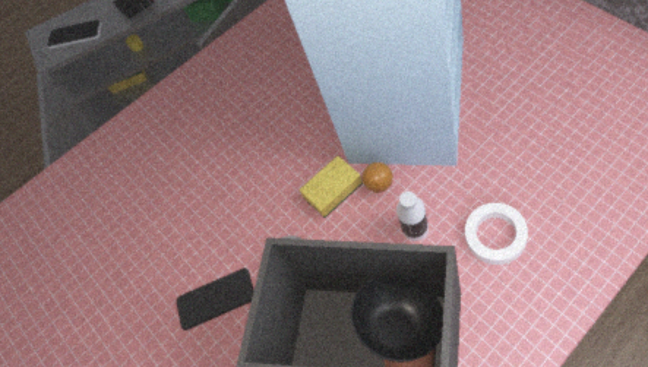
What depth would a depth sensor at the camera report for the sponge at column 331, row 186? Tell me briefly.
Around 122.6 cm.
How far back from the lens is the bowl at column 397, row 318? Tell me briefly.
Estimated at 100.3 cm.
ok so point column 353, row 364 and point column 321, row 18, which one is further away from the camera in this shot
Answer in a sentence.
The farther one is point column 353, row 364.
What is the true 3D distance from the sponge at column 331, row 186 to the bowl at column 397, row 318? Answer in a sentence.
It's about 32.5 cm.
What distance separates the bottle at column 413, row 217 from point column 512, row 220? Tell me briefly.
About 19.5 cm.
